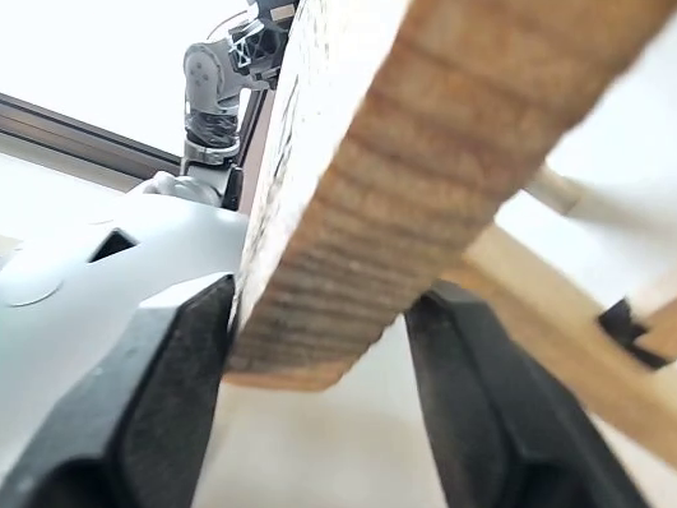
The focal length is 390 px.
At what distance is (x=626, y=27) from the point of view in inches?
1.74

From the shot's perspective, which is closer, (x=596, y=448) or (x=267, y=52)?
(x=596, y=448)

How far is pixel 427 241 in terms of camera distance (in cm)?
6.4

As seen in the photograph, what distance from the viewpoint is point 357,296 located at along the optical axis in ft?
0.244

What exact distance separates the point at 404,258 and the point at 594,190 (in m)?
0.277

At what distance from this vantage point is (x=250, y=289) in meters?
0.083

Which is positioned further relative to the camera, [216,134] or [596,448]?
[216,134]

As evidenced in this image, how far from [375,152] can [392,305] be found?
0.106 ft

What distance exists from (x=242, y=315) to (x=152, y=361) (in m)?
0.022

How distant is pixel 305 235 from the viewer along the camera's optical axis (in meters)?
0.065

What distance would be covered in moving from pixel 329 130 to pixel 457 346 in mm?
43

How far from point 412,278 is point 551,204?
0.916ft

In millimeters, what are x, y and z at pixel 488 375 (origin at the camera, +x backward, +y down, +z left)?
(-62, 19, -24)

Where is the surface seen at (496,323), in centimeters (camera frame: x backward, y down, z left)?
(-7.1, 1.3, -2.9)

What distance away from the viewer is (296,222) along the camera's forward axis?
65 mm

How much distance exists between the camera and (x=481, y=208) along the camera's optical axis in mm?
61

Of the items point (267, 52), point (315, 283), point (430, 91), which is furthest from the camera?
point (267, 52)

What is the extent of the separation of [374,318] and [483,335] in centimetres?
2.1

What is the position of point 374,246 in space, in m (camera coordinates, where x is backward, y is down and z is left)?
(-0.065, -0.001, -0.006)

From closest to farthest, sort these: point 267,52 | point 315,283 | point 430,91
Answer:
point 430,91
point 315,283
point 267,52

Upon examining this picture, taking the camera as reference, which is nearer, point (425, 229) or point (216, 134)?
point (425, 229)

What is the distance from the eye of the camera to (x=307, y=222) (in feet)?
0.208

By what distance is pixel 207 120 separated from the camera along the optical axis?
1.355 ft
